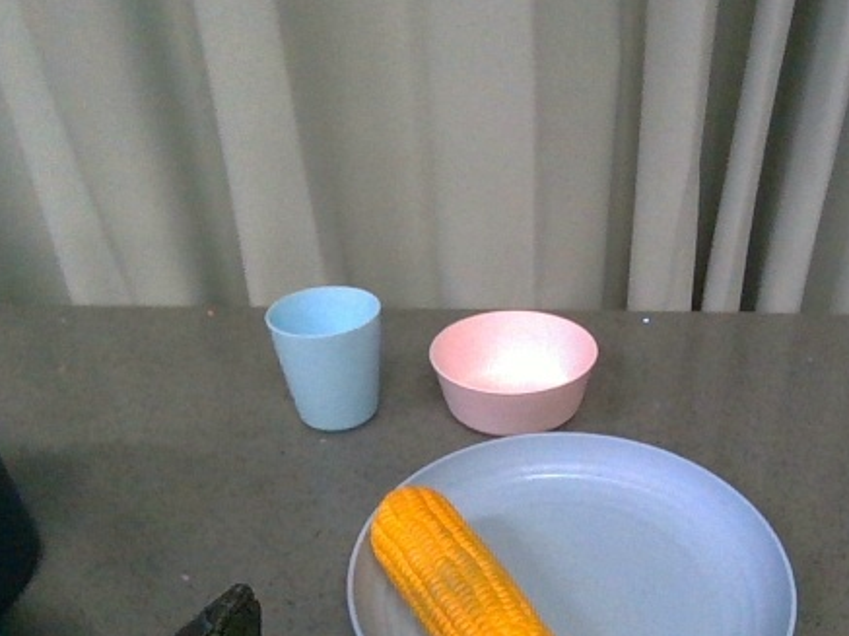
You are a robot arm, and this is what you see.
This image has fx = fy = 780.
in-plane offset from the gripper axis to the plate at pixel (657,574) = 7.0 centimeters to the right, 21.2 centimeters down
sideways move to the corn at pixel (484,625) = 2.1 centimeters to the left
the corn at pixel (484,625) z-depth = 33.9 centimeters
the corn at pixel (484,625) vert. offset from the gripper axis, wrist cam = 17.4 centimeters down
